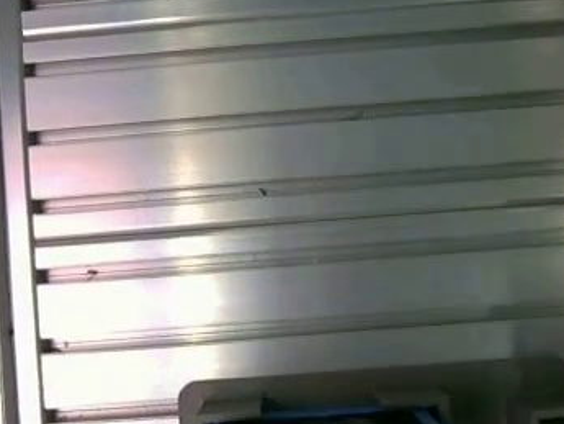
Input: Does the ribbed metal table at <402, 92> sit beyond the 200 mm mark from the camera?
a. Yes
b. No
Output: a.
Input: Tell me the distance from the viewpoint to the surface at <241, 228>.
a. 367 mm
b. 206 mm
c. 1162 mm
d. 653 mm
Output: a.
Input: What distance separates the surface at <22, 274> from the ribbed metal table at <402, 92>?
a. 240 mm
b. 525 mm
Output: a.
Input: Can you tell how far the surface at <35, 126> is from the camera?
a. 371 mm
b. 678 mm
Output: a.
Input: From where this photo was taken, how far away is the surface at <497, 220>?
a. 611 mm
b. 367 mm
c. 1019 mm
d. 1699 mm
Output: b.
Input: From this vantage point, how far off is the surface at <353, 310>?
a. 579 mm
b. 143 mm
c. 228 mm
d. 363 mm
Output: d.
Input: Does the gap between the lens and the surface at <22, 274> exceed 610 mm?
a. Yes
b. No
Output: b.
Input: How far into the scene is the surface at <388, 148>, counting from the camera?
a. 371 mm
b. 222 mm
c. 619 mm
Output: a.
